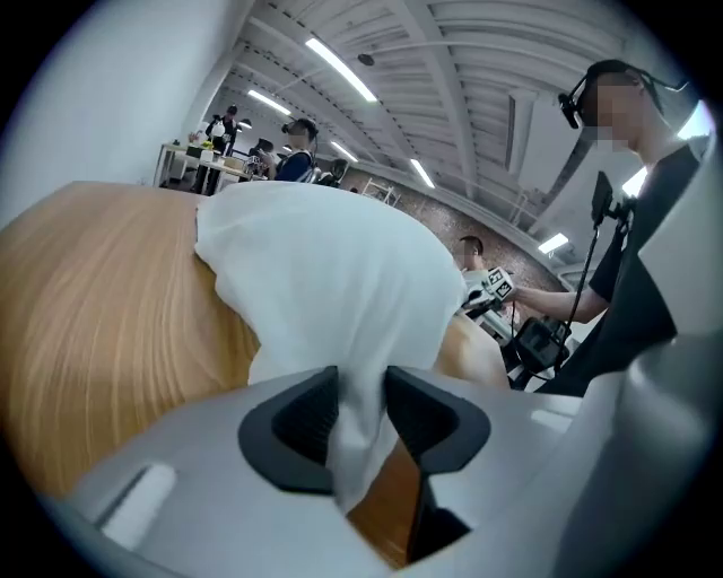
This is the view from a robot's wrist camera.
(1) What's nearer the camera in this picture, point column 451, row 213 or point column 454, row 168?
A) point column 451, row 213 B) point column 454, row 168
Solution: B
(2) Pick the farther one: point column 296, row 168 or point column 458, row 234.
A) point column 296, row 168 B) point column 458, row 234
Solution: B
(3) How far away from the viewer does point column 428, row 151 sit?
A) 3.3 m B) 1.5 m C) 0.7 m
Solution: A
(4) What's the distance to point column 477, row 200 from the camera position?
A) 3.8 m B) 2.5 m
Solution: A
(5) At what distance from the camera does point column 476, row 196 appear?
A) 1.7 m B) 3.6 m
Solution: B
